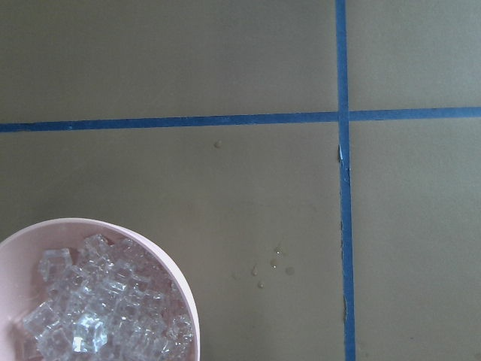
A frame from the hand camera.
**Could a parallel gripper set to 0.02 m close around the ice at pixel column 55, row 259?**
No.

